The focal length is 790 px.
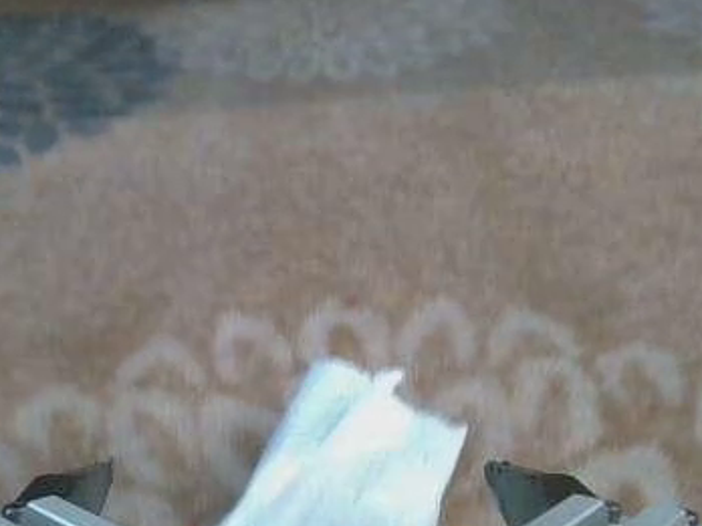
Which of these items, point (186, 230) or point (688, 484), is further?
point (186, 230)

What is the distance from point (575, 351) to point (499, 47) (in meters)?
0.386

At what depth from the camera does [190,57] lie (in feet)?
2.218

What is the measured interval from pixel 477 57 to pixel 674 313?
13.38 inches

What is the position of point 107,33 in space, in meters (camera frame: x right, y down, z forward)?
(-0.231, -0.218, 0.736)

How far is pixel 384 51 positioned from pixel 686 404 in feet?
1.406

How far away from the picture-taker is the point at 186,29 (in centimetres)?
74.0

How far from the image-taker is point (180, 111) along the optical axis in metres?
0.581

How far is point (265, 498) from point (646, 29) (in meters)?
0.591

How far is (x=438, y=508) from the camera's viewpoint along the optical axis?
0.266 metres

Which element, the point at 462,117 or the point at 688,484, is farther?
the point at 462,117

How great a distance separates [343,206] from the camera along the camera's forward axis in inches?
18.16

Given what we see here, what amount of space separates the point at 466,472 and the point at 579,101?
1.185ft

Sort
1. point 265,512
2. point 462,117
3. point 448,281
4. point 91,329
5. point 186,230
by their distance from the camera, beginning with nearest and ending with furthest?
point 265,512 → point 91,329 → point 448,281 → point 186,230 → point 462,117

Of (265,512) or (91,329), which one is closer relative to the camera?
(265,512)

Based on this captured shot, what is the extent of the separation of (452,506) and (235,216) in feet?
0.766

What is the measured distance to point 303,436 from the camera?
300 mm

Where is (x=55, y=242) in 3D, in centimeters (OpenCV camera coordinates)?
(-16.7, -1.2, 43.1)

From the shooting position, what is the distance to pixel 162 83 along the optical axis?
2.061 feet

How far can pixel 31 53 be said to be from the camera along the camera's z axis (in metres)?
0.698

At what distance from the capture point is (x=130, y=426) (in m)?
0.314

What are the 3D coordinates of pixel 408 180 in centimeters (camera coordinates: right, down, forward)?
(3.3, -5.0, 48.9)

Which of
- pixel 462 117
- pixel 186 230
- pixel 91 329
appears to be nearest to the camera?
pixel 91 329
